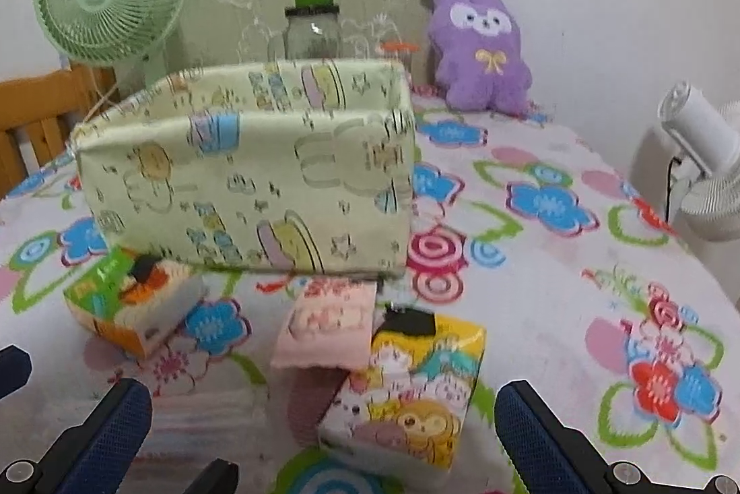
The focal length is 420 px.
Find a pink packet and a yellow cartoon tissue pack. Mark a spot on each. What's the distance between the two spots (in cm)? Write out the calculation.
Pink packet: at (326, 327), depth ≈ 17.6 cm
Yellow cartoon tissue pack: at (394, 422), depth ≈ 13.7 cm
Gap across the image ≈ 3.7 cm
Depth gap = 17.6 - 13.7 = 3.9 cm
Distance = √(gap across the image² + depth gap²) = √(3.7² + 3.9²) = 5.4 cm
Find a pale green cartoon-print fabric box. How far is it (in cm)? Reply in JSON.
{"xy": [282, 166], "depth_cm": 20.0}
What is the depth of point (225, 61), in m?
0.620
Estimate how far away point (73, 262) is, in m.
0.272
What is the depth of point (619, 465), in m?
0.062
